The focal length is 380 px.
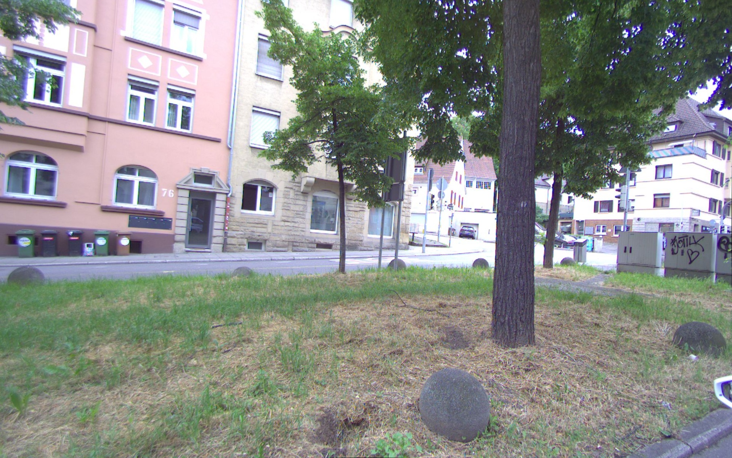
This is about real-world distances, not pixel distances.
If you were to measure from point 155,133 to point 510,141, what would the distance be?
15.6m

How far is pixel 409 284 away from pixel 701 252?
9998 mm

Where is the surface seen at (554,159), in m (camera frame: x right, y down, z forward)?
(5.77, -2.15, 11.65)

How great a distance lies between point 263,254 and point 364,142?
31.0 feet

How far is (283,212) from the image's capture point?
59.3ft

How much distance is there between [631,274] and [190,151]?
16.4m

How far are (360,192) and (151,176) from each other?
1136cm

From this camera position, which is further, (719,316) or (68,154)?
(68,154)

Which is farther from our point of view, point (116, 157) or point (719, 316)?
point (116, 157)

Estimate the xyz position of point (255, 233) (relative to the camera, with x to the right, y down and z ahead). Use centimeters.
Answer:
(-526, 9, 1736)

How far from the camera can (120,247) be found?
14.3 m

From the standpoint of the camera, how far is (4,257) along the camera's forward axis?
12256mm

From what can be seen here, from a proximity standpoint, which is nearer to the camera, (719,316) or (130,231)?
(719,316)

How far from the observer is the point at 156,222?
50.7 ft

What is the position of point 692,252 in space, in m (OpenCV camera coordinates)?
(9.50, 0.57, 11.02)

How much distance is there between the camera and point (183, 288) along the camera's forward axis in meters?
6.19

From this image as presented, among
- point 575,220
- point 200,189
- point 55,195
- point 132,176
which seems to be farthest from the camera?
point 575,220

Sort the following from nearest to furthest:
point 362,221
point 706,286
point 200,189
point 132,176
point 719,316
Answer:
point 719,316 → point 706,286 → point 132,176 → point 200,189 → point 362,221

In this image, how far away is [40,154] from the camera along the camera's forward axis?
46.1 feet

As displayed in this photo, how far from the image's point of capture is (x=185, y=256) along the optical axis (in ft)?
46.1

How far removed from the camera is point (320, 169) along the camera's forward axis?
18022mm

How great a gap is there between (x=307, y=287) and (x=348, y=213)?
44.4 feet

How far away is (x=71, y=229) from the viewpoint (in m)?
13.5
